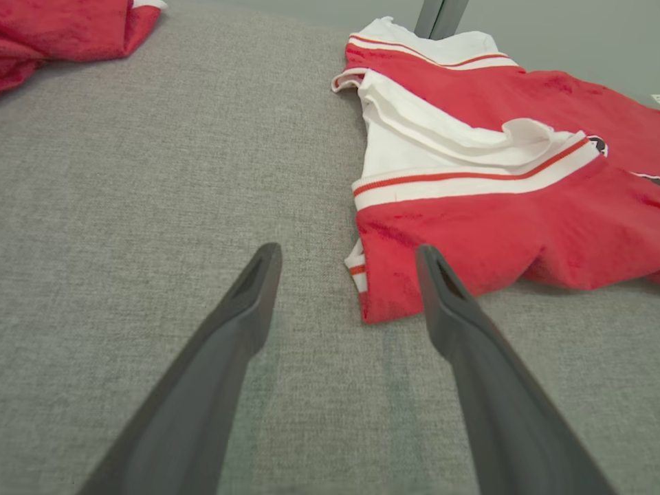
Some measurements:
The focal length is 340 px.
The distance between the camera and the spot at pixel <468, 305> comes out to 3.1 inches.
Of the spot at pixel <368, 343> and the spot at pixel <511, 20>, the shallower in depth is the spot at pixel <368, 343>.
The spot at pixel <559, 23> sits 22.0 inches from the camera.
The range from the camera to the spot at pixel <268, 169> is 6.8 inches.
